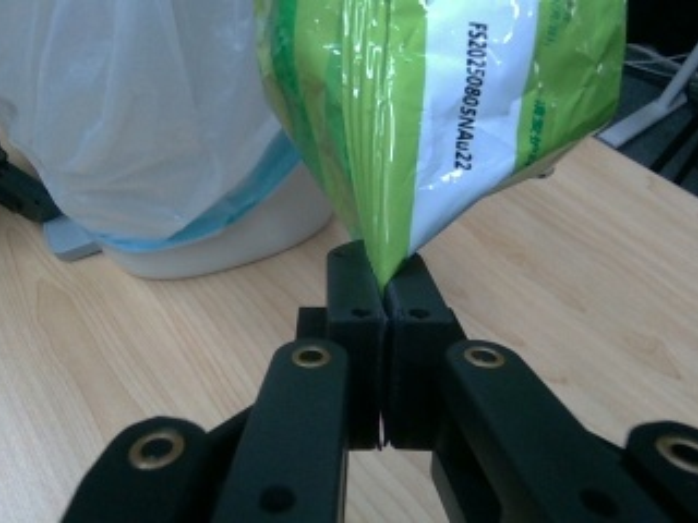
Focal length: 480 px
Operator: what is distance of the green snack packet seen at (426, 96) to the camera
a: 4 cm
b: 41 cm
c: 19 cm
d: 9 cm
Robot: d: 9 cm
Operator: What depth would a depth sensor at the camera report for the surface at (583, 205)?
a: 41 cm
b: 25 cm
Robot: a: 41 cm
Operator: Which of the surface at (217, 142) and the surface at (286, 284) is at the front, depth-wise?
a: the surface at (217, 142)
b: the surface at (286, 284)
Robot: a: the surface at (217, 142)
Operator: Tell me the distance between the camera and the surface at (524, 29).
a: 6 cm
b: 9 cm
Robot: b: 9 cm
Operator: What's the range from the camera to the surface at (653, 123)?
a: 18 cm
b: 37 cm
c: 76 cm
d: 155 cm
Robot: d: 155 cm
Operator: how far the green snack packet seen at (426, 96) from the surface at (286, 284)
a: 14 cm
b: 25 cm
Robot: b: 25 cm
